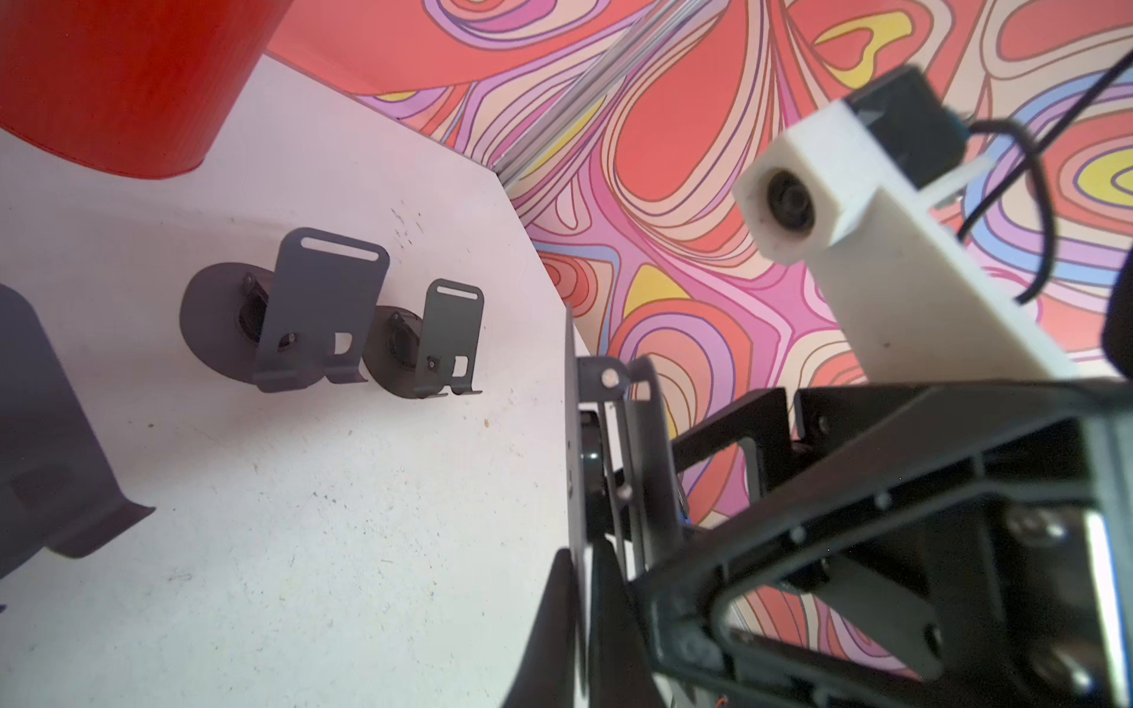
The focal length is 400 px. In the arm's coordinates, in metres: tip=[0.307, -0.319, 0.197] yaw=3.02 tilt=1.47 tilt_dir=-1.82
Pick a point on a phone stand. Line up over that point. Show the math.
Phone stand: pixel (573, 429)
Where the gripper would land: (569, 571)
Offset right in the picture ≈ -0.014 m
Offset up in the picture ≈ 0.025 m
Picture right, in the arm's axes = (cos(yaw), sin(yaw)) = (cos(3.02), sin(3.02)) = (-0.993, 0.121)
Picture up, in the arm's axes = (-sin(yaw), cos(yaw)) = (-0.121, -0.993)
Move = offset right * picture right + offset up * picture up = -0.014 * (-0.993, 0.121) + 0.025 * (-0.121, -0.993) = (0.011, -0.027) m
Target = tip + move = (0.307, -0.319) + (0.011, -0.027) = (0.318, -0.346) m
Length of the move = sqrt(0.011^2 + (-0.027)^2) = 0.029 m
Lined up to begin with (within 0.02 m)? 0.029 >= 0.02, so no
